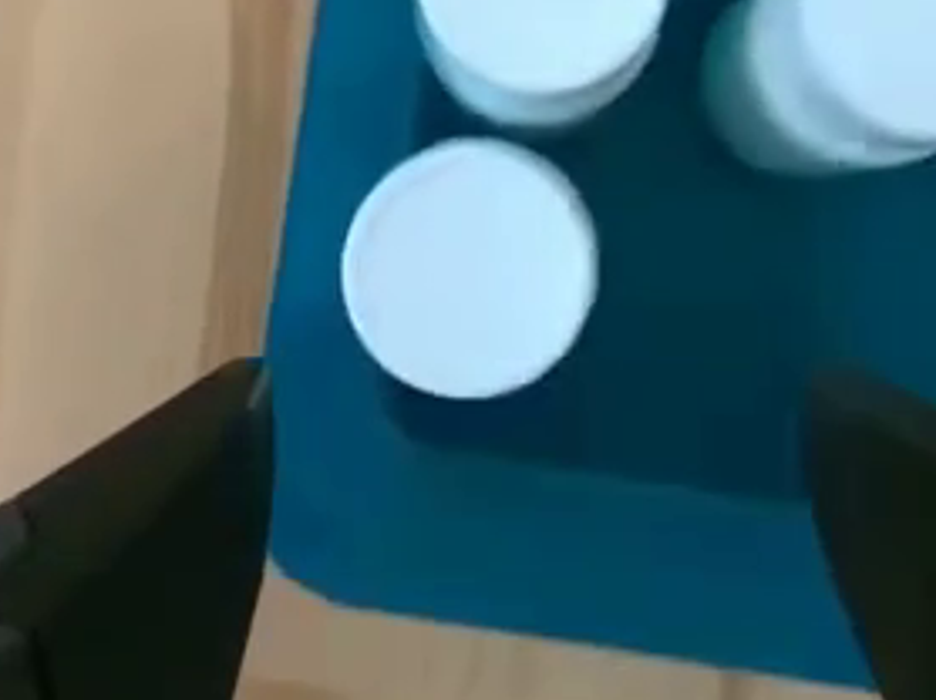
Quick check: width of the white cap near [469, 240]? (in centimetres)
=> The white cap near [469, 240] is roughly 3.4cm across.
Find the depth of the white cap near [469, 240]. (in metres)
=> The z-distance from the camera to the white cap near [469, 240] is 0.146m.
